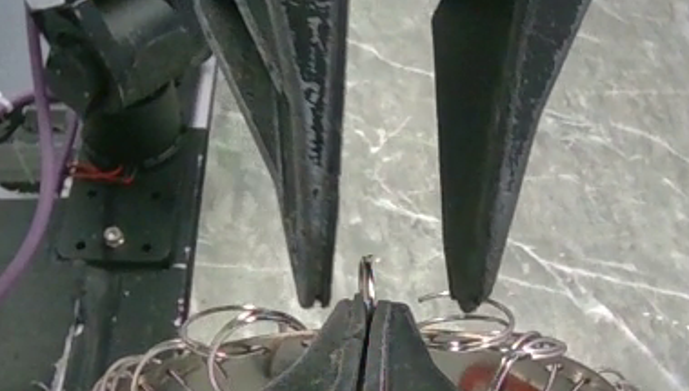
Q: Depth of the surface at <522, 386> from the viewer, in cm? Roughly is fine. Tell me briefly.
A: From the viewpoint of this photo, the surface at <522, 386> is 46cm away.
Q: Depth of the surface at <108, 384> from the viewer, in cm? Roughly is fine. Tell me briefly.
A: From the viewpoint of this photo, the surface at <108, 384> is 44cm away.
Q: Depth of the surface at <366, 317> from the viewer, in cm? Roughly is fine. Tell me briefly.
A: From the viewpoint of this photo, the surface at <366, 317> is 13cm away.
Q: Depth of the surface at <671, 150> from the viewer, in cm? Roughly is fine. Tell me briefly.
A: From the viewpoint of this photo, the surface at <671, 150> is 59cm away.
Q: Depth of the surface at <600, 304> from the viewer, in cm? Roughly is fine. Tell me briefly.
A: From the viewpoint of this photo, the surface at <600, 304> is 51cm away.
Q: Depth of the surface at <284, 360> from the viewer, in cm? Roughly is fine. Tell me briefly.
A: From the viewpoint of this photo, the surface at <284, 360> is 46cm away.
